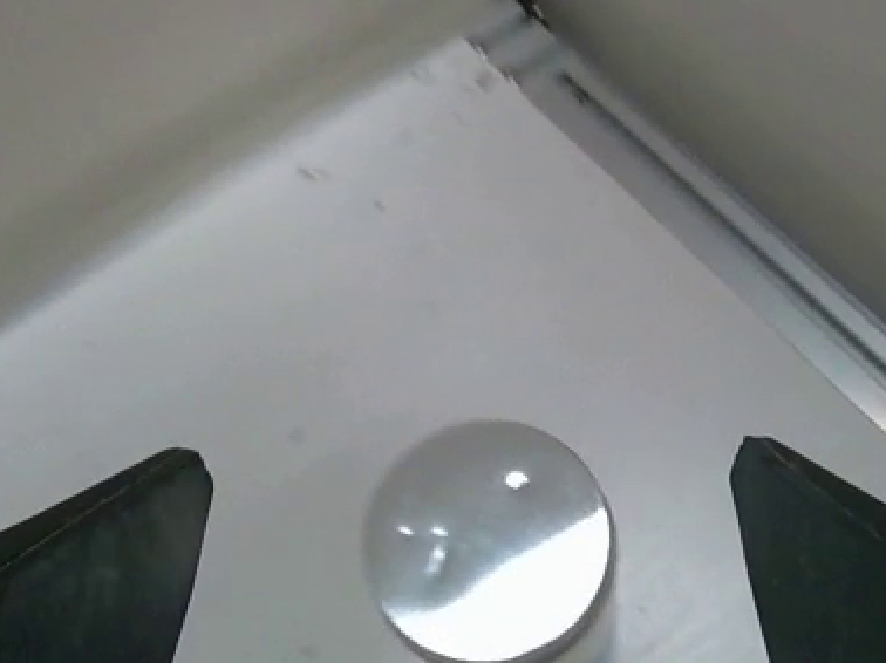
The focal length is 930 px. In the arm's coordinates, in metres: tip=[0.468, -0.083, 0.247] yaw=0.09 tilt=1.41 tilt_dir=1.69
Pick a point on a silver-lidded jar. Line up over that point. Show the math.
Silver-lidded jar: at (491, 554)
Going straight down, the gripper lands at: (530, 589)
Offset right in the image ≈ -0.009 m
Offset up in the image ≈ 0.008 m
Image right, in the arm's axes = (cos(yaw), sin(yaw)) = (cos(0.09), sin(0.09)) = (0.996, 0.090)
Image up, in the arm's axes = (-sin(yaw), cos(yaw)) = (-0.090, 0.996)
Move = offset right × image right + offset up × image up = -0.009 × (0.996, 0.090) + 0.008 × (-0.090, 0.996) = (-0.010, 0.007) m
Goal = tip + move = (0.468, -0.083) + (-0.010, 0.007) = (0.458, -0.076) m
Length of the move = √((-0.010)² + 0.007²) = 0.012 m
Lined up before the move (within 0.02 m)? 0.012 < 0.02, so yes
